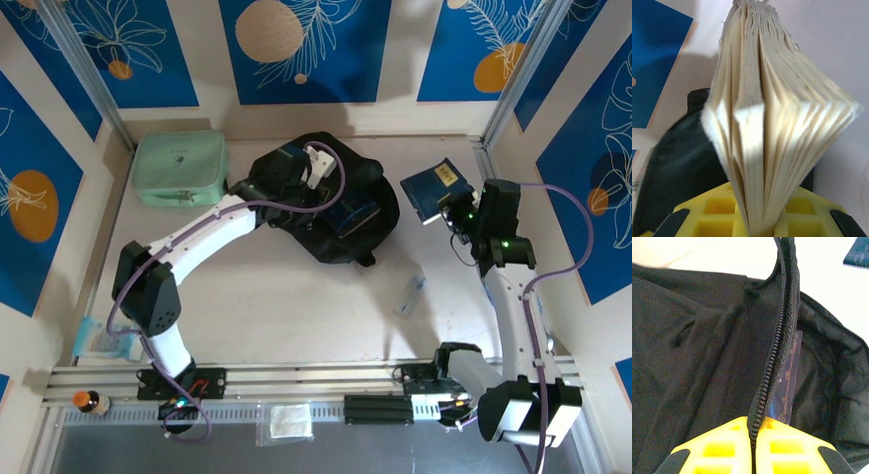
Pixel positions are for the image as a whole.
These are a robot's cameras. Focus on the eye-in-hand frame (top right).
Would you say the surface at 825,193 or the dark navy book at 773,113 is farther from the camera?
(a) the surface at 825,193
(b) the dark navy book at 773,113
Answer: a
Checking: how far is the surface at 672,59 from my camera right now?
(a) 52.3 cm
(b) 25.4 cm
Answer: a
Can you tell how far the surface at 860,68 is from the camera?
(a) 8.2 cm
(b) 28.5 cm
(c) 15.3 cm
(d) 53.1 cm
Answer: b
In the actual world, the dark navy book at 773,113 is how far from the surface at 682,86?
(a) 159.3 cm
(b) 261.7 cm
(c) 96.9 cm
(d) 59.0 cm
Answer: d
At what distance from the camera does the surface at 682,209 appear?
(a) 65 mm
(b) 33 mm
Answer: a
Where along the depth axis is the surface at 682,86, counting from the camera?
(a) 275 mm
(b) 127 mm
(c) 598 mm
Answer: c
